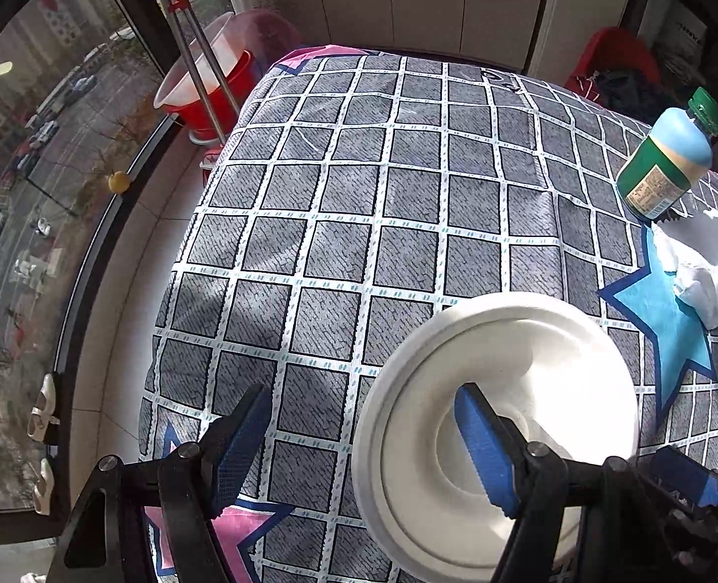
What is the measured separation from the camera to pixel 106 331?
809 millimetres

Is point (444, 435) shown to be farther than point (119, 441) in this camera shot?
No

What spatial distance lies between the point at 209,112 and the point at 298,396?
0.71 meters

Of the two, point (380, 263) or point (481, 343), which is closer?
point (481, 343)

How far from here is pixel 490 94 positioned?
221 mm

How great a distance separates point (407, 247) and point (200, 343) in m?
0.14

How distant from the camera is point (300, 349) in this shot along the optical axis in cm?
16.8

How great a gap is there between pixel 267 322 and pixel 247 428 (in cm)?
9.0

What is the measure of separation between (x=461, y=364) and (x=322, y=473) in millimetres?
95

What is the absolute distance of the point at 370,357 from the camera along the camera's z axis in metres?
0.17

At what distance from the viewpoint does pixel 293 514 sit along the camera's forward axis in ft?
0.45

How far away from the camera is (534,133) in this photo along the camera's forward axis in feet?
0.67

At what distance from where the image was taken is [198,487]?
0.06 metres

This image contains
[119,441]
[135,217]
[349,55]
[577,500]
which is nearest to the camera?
[577,500]

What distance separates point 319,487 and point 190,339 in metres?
0.12

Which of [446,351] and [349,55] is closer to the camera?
[446,351]

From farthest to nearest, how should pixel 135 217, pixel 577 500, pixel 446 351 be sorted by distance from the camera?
pixel 135 217, pixel 446 351, pixel 577 500

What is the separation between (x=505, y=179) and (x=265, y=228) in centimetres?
17.0

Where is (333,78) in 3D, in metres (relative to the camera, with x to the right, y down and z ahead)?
(-0.025, -0.208, 0.244)

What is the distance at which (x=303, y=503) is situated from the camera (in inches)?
5.52

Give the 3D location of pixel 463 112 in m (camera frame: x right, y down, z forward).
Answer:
(0.085, -0.149, 0.211)

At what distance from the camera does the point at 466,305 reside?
12.5 cm

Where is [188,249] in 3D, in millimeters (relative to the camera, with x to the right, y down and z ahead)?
(-117, -30, 186)
